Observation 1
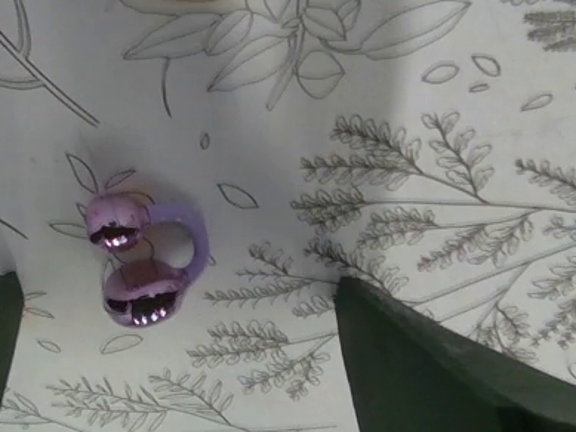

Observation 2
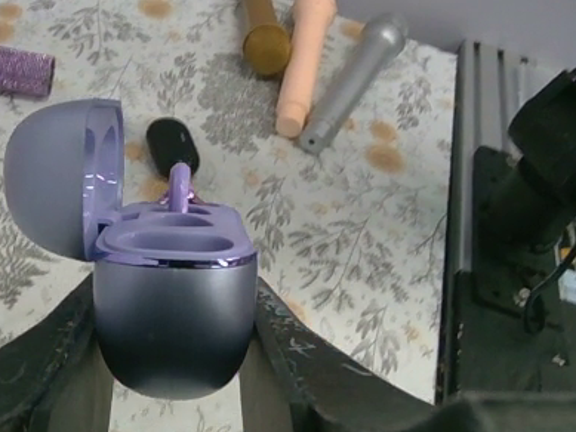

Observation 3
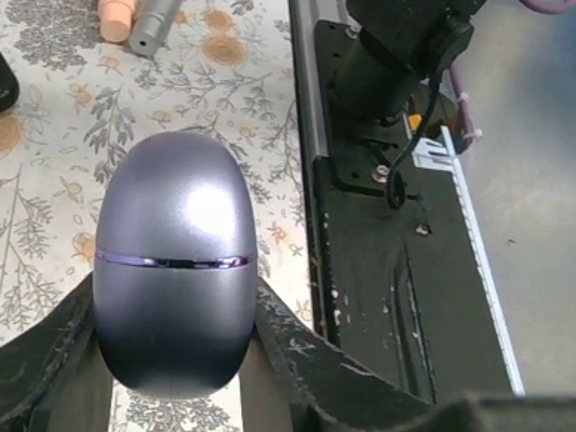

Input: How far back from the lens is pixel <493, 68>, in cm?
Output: 66.8
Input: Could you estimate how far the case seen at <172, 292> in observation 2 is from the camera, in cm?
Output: 9.3
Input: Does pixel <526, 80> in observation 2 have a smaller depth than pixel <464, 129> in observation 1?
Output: No.
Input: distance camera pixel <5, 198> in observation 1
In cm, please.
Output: 13.0
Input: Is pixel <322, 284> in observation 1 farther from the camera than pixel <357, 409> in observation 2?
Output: Yes.
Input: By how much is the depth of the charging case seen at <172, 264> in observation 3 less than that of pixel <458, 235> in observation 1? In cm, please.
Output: 5.7
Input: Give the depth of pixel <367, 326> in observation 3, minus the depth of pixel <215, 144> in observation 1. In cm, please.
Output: 30.8
